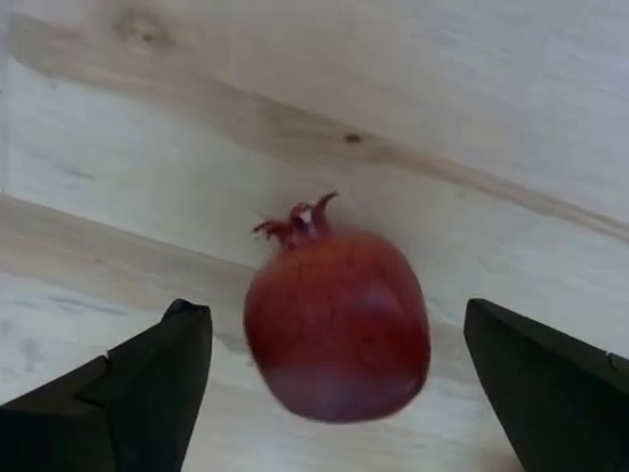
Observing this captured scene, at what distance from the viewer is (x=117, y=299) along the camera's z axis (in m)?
0.132

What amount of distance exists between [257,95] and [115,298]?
0.257 ft

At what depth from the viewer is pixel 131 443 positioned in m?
0.065

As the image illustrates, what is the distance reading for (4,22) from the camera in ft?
0.321

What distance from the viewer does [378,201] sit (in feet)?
0.390

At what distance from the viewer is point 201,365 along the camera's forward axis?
95 millimetres

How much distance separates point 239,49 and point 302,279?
2.25 inches

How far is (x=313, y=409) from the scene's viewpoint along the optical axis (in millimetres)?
101

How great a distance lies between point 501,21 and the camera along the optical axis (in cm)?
10.0

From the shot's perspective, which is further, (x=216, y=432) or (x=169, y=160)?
(x=216, y=432)

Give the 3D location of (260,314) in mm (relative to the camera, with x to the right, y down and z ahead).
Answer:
(-13, 19, 102)

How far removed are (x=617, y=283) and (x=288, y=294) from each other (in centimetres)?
10.3

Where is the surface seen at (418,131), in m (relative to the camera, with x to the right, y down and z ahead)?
(0.027, -0.027, 0.111)

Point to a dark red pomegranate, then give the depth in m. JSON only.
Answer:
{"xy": [337, 325], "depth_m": 0.095}

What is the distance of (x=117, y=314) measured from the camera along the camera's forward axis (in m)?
0.135

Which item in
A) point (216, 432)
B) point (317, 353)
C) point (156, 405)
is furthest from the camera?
point (216, 432)

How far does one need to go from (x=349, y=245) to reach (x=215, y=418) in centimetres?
9.5

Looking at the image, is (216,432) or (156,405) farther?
(216,432)
